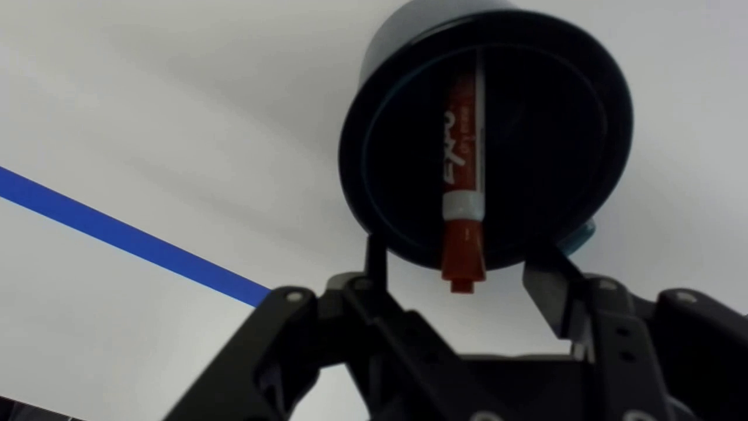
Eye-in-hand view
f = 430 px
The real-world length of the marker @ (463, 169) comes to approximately 3.2 inches.
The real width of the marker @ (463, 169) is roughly 0.6 inches.
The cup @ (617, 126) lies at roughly 5.7 inches from the camera.
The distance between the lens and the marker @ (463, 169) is 6.2 inches.
